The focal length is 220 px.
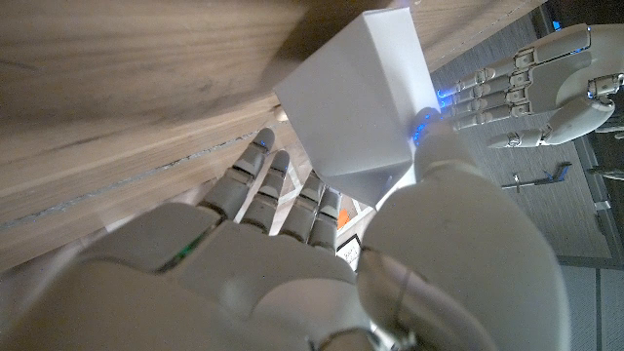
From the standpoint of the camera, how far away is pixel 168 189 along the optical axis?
1.229ft

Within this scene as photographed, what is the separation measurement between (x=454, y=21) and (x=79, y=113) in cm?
38.2

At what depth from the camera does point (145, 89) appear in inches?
4.50

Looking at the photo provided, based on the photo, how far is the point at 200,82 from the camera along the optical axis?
13.2cm

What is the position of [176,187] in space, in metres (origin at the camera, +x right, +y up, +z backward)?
(-0.251, -0.008, -0.394)

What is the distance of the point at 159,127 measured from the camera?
15.9cm

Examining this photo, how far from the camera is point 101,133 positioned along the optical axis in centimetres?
13.1

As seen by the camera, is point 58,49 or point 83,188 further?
point 83,188

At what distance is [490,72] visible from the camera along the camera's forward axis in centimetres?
29.9

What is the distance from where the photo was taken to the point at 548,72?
27.2 centimetres

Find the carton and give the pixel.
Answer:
(363, 107)

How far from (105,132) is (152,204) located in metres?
0.367

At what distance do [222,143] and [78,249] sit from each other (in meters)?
0.350

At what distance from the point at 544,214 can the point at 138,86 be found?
2.347 meters

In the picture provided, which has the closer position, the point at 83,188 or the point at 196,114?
the point at 196,114

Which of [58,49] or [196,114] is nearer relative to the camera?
[58,49]

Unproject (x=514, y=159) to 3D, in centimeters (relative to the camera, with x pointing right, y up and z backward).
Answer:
(146.2, 16.1, -160.7)

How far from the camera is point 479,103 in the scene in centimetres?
32.9
